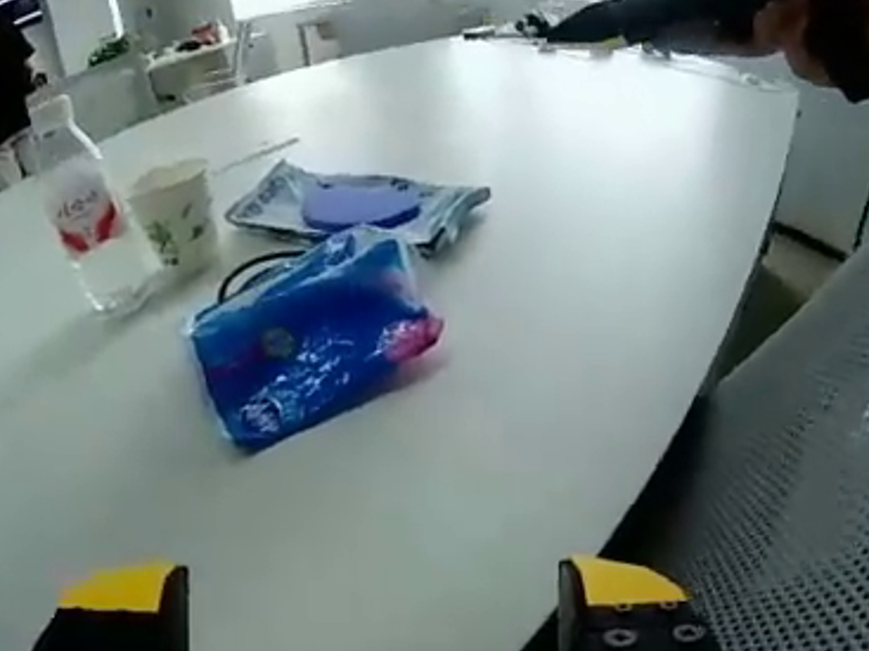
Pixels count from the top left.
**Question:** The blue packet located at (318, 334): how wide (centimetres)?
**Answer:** 13.2 centimetres

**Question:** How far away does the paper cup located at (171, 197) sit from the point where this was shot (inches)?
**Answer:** 13.5 inches

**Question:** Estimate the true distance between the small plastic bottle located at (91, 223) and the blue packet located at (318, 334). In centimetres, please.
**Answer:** 19.2 centimetres

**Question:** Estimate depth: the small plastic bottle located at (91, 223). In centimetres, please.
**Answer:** 30.8 centimetres

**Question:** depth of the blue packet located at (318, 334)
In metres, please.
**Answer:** 0.275 metres

